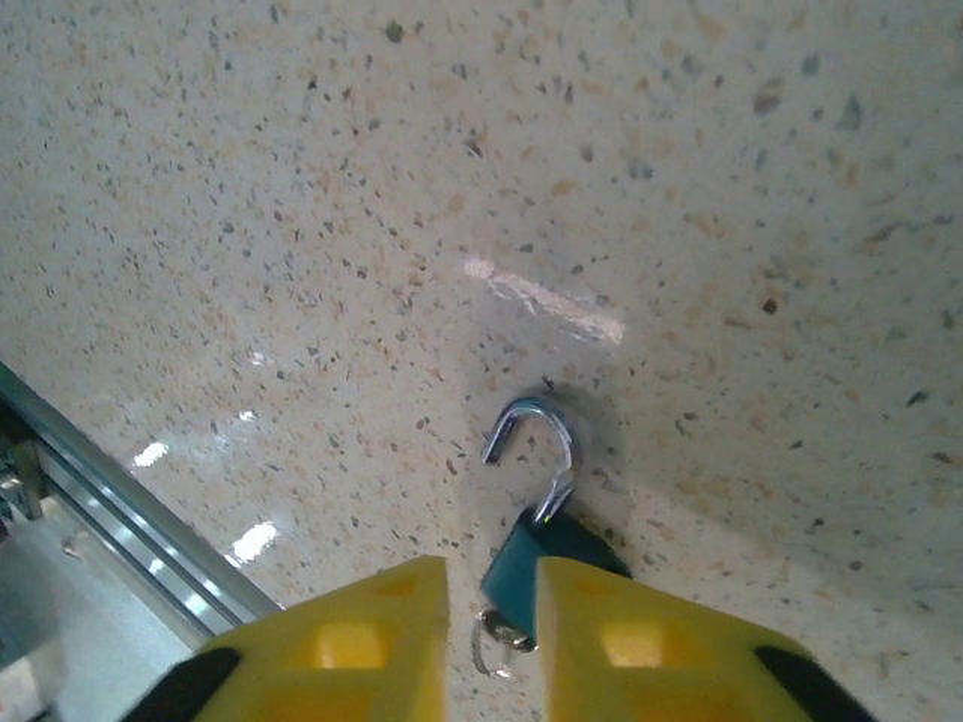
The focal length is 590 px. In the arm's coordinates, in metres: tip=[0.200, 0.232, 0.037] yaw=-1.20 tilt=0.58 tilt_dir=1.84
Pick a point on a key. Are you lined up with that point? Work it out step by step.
Key: pixel (510, 634)
Spot straight below the gripper: (571, 494)
Offset right in the picture: about -0.009 m
Offset up in the picture: about -0.038 m
Picture right, in the arm's axes = (cos(yaw), sin(yaw)) = (cos(-1.20), sin(-1.20)) = (0.362, -0.932)
Picture up, in the arm's axes = (-sin(yaw), cos(yaw)) = (0.932, 0.362)
Move = offset right * picture right + offset up * picture up = -0.009 * (0.362, -0.932) + (-0.038) * (0.932, 0.362) = (-0.039, -0.005) m
Goal = tip + move = (0.200, 0.232) + (-0.039, -0.005) = (0.161, 0.227) m
Distance to move = sqrt((-0.039)^2 + (-0.005)^2) = 0.039 m
Lined up (within 0.02 m)? 0.039 >= 0.02, so no
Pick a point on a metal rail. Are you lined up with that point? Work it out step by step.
Metal rail: pixel (106, 497)
Spot straight below the gripper: (571, 494)
Offset right in the picture: about -0.236 m
Offset up in the picture: about -0.094 m
Picture right, in the arm's axes = (cos(yaw), sin(yaw)) = (cos(-1.20), sin(-1.20)) = (0.362, -0.932)
Picture up, in the arm's axes = (-sin(yaw), cos(yaw)) = (0.932, 0.362)
Move = offset right * picture right + offset up * picture up = -0.236 * (0.362, -0.932) + (-0.094) * (0.932, 0.362) = (-0.173, 0.186) m
Goal = tip + move = (0.200, 0.232) + (-0.173, 0.186) = (0.027, 0.418) m
Distance to move = sqrt((-0.173)^2 + 0.186^2) = 0.254 m
Lined up (within 0.02 m)? 0.254 >= 0.02, so no
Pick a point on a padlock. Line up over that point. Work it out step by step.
Padlock: pixel (519, 558)
Spot straight below the gripper: (571, 494)
Offset right in the picture: about -0.006 m
Offset up in the picture: about -0.014 m
Picture right, in the arm's axes = (cos(yaw), sin(yaw)) = (cos(-1.20), sin(-1.20)) = (0.362, -0.932)
Picture up, in the arm's axes = (-sin(yaw), cos(yaw)) = (0.932, 0.362)
Move = offset right * picture right + offset up * picture up = -0.006 * (0.362, -0.932) + (-0.014) * (0.932, 0.362) = (-0.015, 0.001) m
Goal = tip + move = (0.200, 0.232) + (-0.015, 0.001) = (0.185, 0.233) m
Distance to move = sqrt((-0.015)^2 + 0.001^2) = 0.015 m
Already lined up (within 0.02 m)? 0.015 < 0.02, so yes
